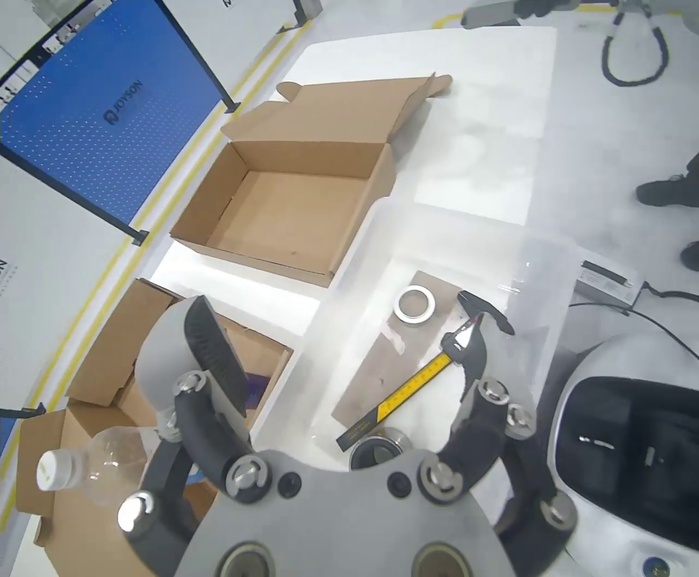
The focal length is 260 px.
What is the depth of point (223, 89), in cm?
225.3
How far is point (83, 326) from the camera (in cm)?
180.9
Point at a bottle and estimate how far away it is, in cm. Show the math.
Pixel: (107, 469)
Edges: (96, 503), (99, 432)
Span in pixels = √((99 − 96)² + (503 − 432)²) = 71 px
Physical span ≈ 5.9 cm
Distance from the camera = focal length × physical span ÷ span in pixels = 260 × 5.9 ÷ 71 = 21.6 cm
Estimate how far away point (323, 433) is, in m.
0.308
